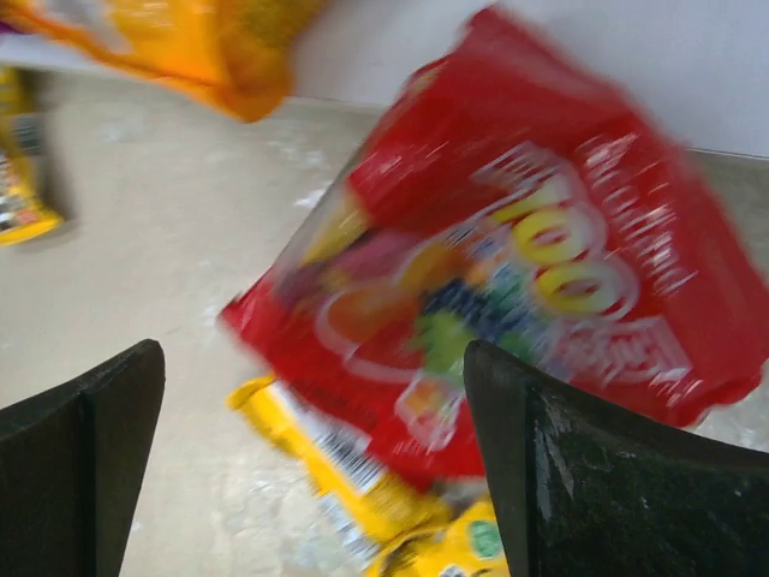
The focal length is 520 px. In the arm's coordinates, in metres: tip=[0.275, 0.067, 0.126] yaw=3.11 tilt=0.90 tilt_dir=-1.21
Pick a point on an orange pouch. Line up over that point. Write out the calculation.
Orange pouch: pixel (206, 47)
Going straight down, the gripper lands at: (363, 331)
Offset right in the image ≈ -0.036 m
Offset up in the image ≈ 0.091 m
Image right, in the arm's axes = (cos(yaw), sin(yaw)) = (cos(3.11), sin(3.11)) = (-1.000, 0.032)
Image up, in the arm's axes = (-sin(yaw), cos(yaw)) = (-0.032, -1.000)
Move = offset right × image right + offset up × image up = -0.036 × (-1.000, 0.032) + 0.091 × (-0.032, -1.000) = (0.033, -0.092) m
Goal = tip + move = (0.275, 0.067) + (0.033, -0.092) = (0.308, -0.025) m
Distance to move = √(0.033² + (-0.092)²) = 0.098 m
Already lined up (within 0.02 m)? 0.098 ≥ 0.02, so no
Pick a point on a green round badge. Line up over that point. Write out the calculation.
Green round badge: pixel (484, 537)
Going straight down, the gripper lands at: (363, 331)
Offset right in the image ≈ 0.038 m
Offset up in the image ≈ -0.089 m
Image right, in the arm's axes = (cos(yaw), sin(yaw)) = (cos(3.11), sin(3.11)) = (-1.000, 0.032)
Image up, in the arm's axes = (-sin(yaw), cos(yaw)) = (-0.032, -1.000)
Move = offset right × image right + offset up × image up = 0.038 × (-1.000, 0.032) + (-0.089) × (-0.032, -1.000) = (-0.035, 0.090) m
Goal = tip + move = (0.275, 0.067) + (-0.035, 0.090) = (0.240, 0.157) m
Distance to move = √((-0.035)² + 0.090²) = 0.097 m
Already lined up (within 0.02 m)? 0.097 ≥ 0.02, so no
